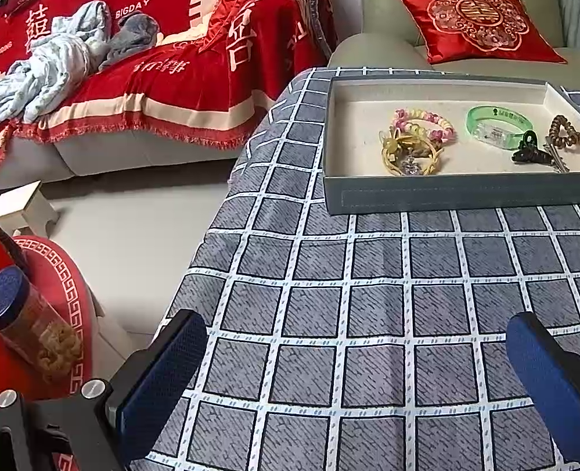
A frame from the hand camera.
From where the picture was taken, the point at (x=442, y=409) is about 15.6 cm away.
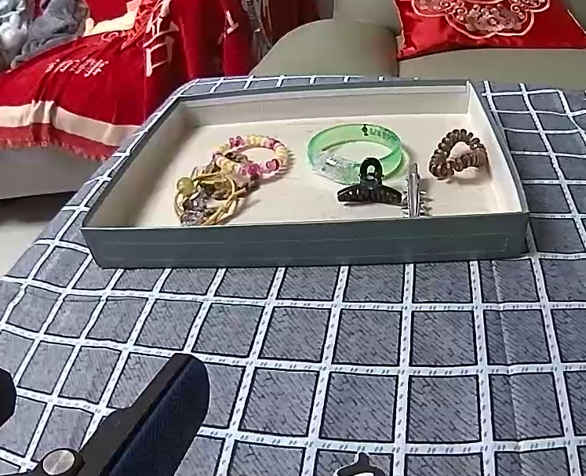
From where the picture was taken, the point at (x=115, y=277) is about 31.8 cm away.
